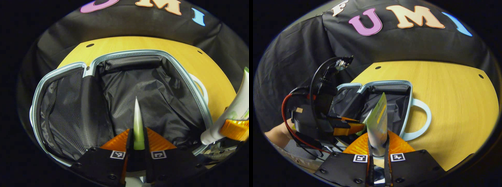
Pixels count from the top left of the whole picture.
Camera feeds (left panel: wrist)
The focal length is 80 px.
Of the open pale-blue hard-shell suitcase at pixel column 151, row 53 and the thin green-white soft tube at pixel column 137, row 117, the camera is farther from the open pale-blue hard-shell suitcase.
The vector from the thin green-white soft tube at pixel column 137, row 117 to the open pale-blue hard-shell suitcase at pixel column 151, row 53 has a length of 19.9 centimeters.
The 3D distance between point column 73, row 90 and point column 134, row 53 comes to 19.6 centimeters.
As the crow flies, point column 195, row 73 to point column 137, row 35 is 48.3 centimeters.
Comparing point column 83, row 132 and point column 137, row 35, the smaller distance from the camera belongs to point column 83, row 132.
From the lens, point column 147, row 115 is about 17.9 centimeters away.
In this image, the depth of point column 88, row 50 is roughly 37.8 centimeters.
